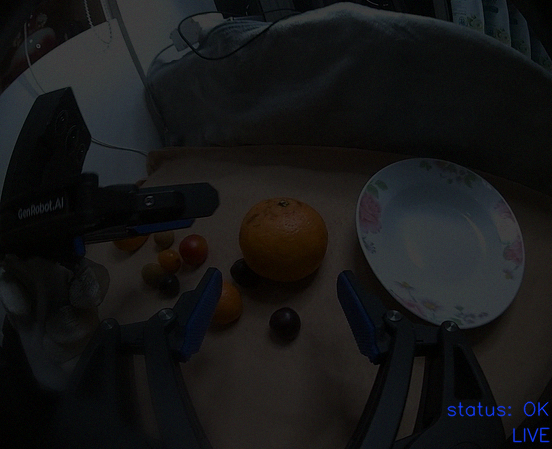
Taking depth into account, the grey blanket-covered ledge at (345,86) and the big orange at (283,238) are 17 centimetres apart.
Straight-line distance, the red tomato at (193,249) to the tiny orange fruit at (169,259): 4 centimetres.
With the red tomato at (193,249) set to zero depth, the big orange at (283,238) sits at -6 centimetres.
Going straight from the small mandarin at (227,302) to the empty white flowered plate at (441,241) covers 19 centimetres.
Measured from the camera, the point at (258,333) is 15 centimetres away.
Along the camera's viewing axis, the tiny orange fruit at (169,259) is 21 centimetres out.
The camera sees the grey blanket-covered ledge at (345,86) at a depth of 18 centimetres.
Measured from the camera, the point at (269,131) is 27 centimetres away.
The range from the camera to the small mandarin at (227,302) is 15 centimetres.
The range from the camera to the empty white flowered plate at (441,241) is 15 centimetres.
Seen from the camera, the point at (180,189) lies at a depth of 10 centimetres.
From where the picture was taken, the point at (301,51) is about 18 centimetres away.
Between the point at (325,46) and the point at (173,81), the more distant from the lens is the point at (173,81).
